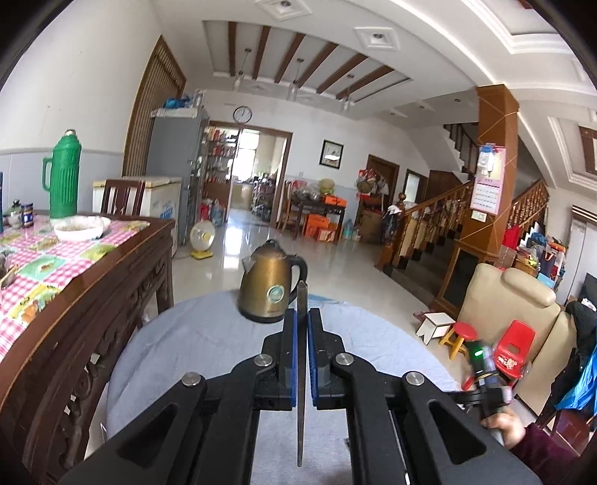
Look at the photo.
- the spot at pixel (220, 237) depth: 3.35 m.
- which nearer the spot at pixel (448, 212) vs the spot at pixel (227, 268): The spot at pixel (227, 268).
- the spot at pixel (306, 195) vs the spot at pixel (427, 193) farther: The spot at pixel (427, 193).
